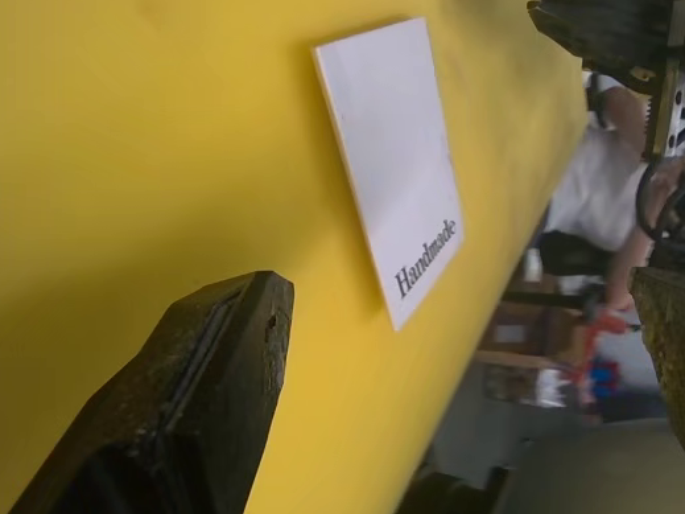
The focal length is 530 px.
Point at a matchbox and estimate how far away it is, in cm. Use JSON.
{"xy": [392, 160], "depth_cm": 16.5}
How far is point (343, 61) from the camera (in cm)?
14.3
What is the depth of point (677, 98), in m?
0.23
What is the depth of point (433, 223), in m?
0.19
